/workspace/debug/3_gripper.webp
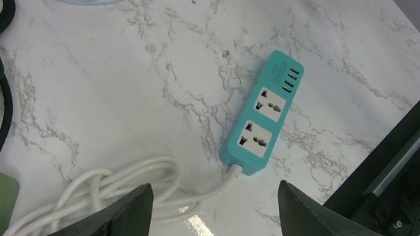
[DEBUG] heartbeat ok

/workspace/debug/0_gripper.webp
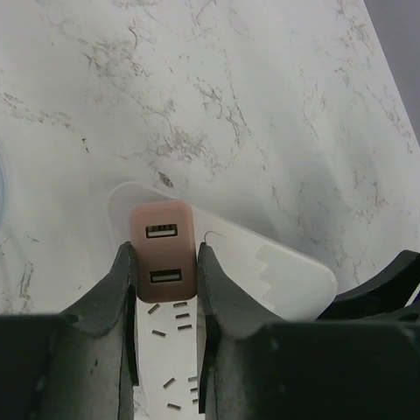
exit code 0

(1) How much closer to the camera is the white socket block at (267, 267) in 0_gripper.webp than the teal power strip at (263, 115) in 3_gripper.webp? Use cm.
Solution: 15.4
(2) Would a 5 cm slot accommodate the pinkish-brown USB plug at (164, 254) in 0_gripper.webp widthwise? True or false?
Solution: True.
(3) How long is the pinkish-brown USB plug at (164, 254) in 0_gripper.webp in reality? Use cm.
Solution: 3.9
